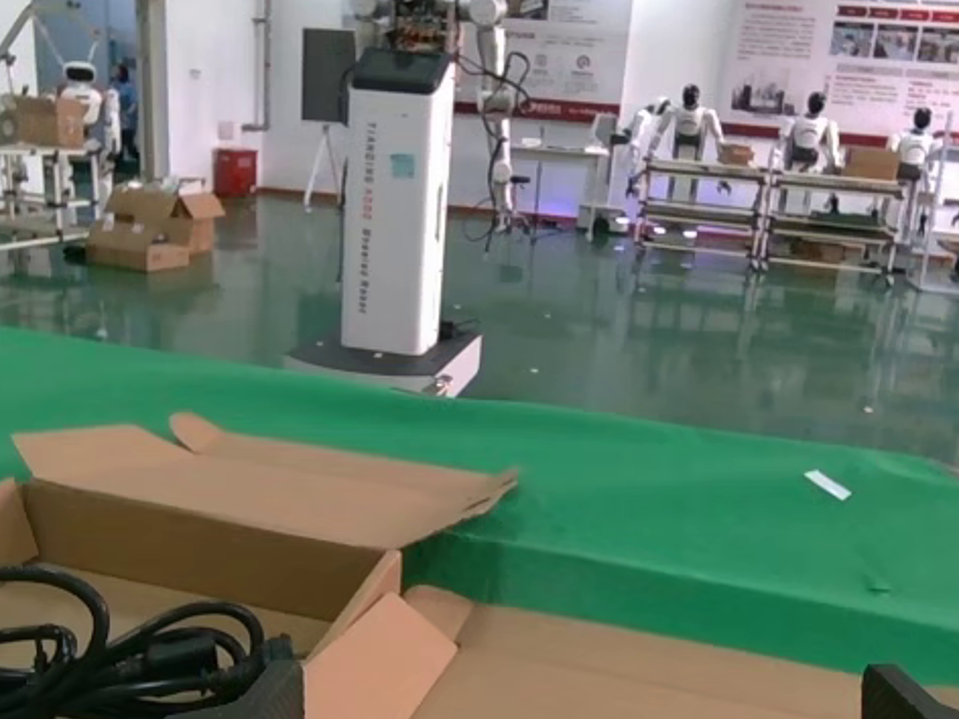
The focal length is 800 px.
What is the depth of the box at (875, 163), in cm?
533.3
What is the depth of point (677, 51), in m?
6.12
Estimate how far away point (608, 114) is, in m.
6.16
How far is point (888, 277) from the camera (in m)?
5.58
